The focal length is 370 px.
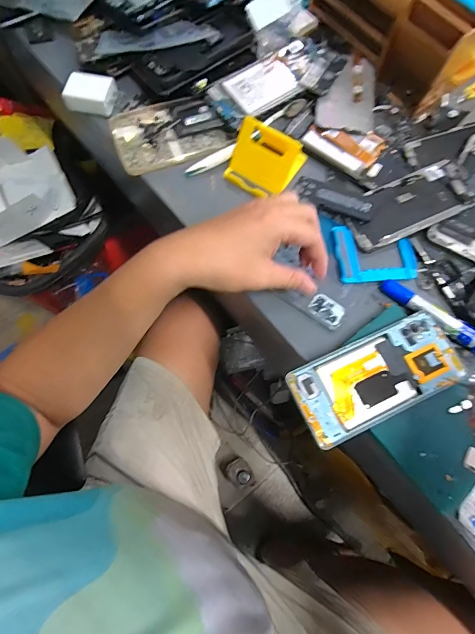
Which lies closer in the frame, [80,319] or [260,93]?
[80,319]

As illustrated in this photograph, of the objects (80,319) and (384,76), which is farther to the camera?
(384,76)

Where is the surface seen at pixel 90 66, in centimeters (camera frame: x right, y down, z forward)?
(-18.1, -30.9, 45.3)

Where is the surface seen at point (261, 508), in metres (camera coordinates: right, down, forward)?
(0.064, 0.512, 0.985)

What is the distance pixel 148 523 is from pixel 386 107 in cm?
55.7

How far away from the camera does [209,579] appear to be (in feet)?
1.13

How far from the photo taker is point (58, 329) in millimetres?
353

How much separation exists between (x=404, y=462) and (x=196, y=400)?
1.120 ft

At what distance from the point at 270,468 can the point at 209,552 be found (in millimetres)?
633

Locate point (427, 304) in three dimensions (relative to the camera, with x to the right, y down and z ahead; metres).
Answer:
(0.195, -0.012, 0.377)

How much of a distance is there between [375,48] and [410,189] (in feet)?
0.64

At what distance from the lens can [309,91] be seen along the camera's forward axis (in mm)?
446

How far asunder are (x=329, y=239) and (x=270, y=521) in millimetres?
836

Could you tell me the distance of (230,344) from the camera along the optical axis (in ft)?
2.85

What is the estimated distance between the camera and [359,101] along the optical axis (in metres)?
0.46

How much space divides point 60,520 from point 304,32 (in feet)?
2.01

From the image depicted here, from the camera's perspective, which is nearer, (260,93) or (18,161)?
(260,93)

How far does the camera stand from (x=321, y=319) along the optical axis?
1.263 ft

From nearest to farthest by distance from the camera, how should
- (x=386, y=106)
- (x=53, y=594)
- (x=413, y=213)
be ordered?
(x=53, y=594) → (x=413, y=213) → (x=386, y=106)

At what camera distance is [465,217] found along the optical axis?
1.345 feet

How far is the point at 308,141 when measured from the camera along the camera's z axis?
44.5 centimetres

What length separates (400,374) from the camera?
34.4 cm

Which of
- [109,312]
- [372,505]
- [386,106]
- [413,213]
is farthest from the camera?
[372,505]
